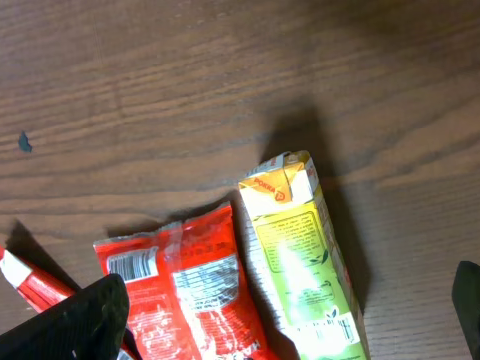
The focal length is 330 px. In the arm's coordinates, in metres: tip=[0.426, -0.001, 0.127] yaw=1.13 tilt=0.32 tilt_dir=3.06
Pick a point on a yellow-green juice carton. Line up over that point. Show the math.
Yellow-green juice carton: pixel (303, 278)
Going straight down, the gripper lands at: (300, 225)
Offset right in the picture: about 0.002 m
Offset up in the picture: about -0.030 m
Picture right, in the arm's axes = (cos(yaw), sin(yaw)) = (cos(1.13), sin(1.13)) = (0.427, 0.904)
Picture up, in the arm's axes = (-sin(yaw), cos(yaw)) = (-0.904, 0.427)
Move = offset right * picture right + offset up * picture up = 0.002 * (0.427, 0.904) + (-0.030) * (-0.904, 0.427) = (0.028, -0.011) m
Goal = tip + move = (0.426, -0.001) + (0.028, -0.011) = (0.454, -0.012) m
Distance to move = sqrt(0.028^2 + (-0.011)^2) = 0.030 m
Lined up before the move (within 0.02 m)? 0.030 >= 0.02, so no
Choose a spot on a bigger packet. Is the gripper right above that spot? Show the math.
Bigger packet: pixel (192, 320)
Going straight down, the gripper lands at: (300, 225)
Offset right in the picture: about -0.073 m
Offset up in the picture: about -0.075 m
Picture right, in the arm's axes = (cos(yaw), sin(yaw)) = (cos(1.13), sin(1.13)) = (0.427, 0.904)
Picture up, in the arm's axes = (-sin(yaw), cos(yaw)) = (-0.904, 0.427)
Move = offset right * picture right + offset up * picture up = -0.073 * (0.427, 0.904) + (-0.075) * (-0.904, 0.427) = (0.037, -0.098) m
Goal = tip + move = (0.426, -0.001) + (0.037, -0.098) = (0.463, -0.099) m
Distance to move = sqrt(0.037^2 + (-0.098)^2) = 0.105 m
Lined up (within 0.02 m)? 0.105 >= 0.02, so no
